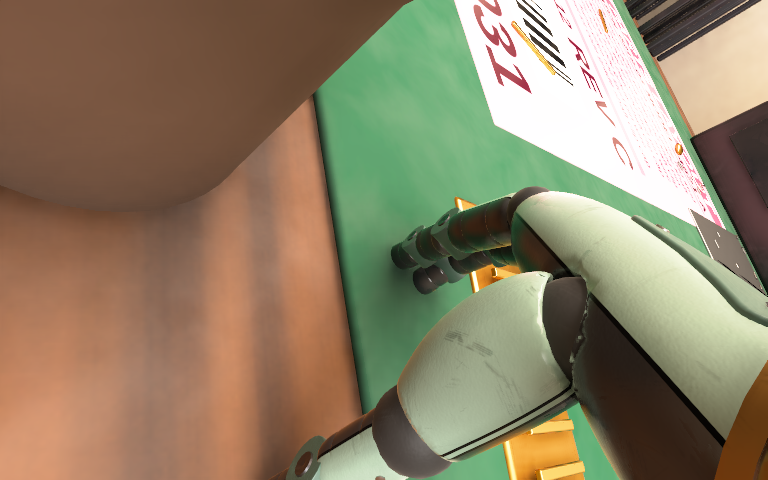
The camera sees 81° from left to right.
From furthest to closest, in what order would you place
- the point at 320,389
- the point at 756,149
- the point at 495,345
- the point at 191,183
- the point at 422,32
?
the point at 756,149 > the point at 422,32 > the point at 320,389 > the point at 191,183 > the point at 495,345

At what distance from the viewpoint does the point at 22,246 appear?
0.348ft

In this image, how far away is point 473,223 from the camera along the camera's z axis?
13.5 centimetres

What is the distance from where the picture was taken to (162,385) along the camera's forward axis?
0.115m

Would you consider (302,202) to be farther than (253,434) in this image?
Yes

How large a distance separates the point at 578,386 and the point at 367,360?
0.315ft

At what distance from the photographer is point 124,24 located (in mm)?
69

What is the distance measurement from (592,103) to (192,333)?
1.713ft

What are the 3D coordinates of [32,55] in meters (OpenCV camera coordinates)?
(-0.058, -0.031, 0.075)

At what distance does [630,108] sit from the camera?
665mm

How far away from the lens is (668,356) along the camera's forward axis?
0.183 ft

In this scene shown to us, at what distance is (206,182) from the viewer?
0.428 feet

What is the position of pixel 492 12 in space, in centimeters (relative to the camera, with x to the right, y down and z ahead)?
(9.6, -20.1, 39.7)

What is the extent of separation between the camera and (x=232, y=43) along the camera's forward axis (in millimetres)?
76

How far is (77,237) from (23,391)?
0.038 meters

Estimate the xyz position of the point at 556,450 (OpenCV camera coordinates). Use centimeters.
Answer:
(7.8, 9.6, 20.4)

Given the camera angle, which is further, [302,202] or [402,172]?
[402,172]

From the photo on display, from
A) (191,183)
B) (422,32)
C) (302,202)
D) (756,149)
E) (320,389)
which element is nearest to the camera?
(191,183)

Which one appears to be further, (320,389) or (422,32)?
(422,32)

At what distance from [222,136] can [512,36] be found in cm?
37.8

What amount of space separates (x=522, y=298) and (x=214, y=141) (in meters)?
0.077

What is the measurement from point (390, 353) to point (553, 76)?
39.0 cm

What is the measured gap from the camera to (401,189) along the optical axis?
0.675ft
